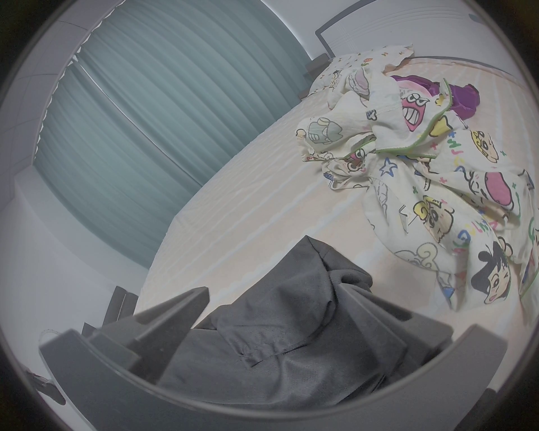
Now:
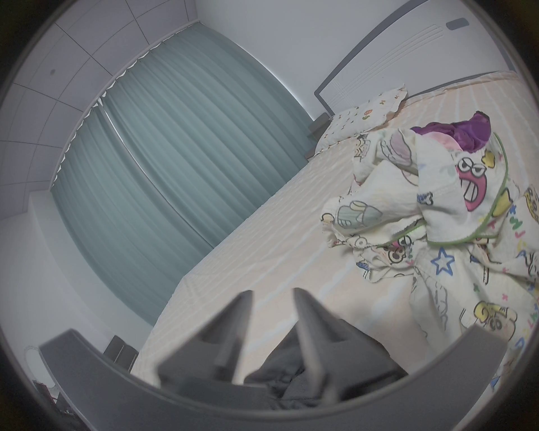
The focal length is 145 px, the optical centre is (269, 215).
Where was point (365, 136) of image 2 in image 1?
[338, 72]
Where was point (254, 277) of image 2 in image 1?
[241, 199]
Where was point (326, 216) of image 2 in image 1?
[299, 131]
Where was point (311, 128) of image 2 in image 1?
[308, 68]
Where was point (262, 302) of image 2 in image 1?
[247, 214]
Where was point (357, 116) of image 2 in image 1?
[356, 62]
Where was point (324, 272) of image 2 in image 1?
[299, 186]
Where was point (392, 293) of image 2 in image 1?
[350, 198]
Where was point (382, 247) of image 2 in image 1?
[343, 159]
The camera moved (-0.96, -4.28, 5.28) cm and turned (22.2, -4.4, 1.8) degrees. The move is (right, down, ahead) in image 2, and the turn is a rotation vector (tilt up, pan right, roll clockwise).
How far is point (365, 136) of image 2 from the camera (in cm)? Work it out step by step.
In image 1: (338, 72)
Lens distortion: too large to triangulate
Depth by eye ≈ 14.1 cm
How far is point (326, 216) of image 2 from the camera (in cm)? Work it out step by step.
In image 1: (299, 131)
Lens distortion: too large to triangulate
Depth by eye ≈ 16.0 cm
